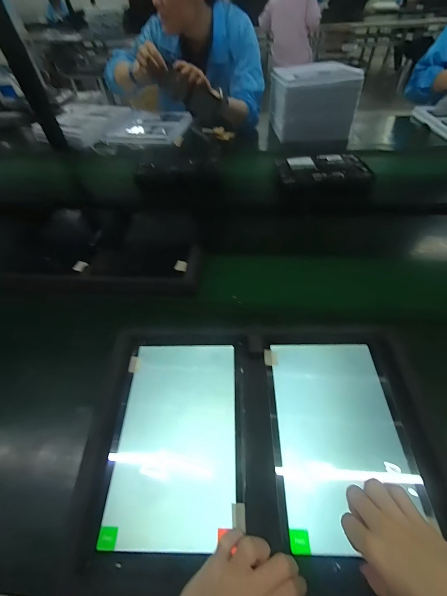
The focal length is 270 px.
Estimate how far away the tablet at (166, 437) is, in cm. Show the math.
Opposite edges: (170, 345), (164, 553)
Real size ≈ 27.5 cm
Size in pixels = √((170 - 164)² + (553 - 345)²) = 208 px
Depth = focal length · real size / size in pixels = 270 · 27.5 / 208 = 35.7 cm
